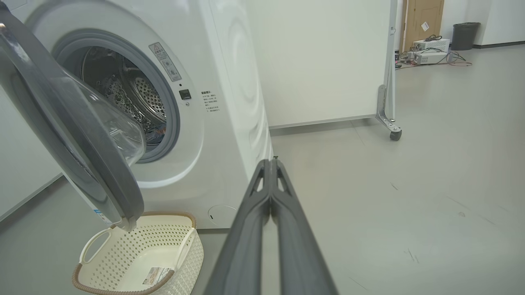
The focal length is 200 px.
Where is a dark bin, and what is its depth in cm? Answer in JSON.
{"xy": [465, 30], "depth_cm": 196.4}
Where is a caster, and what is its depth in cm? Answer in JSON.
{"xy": [394, 134], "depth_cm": 96.3}
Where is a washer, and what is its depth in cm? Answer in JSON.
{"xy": [159, 52], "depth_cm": 40.4}
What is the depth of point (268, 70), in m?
0.989
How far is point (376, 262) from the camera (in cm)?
52.6
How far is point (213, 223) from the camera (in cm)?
66.7
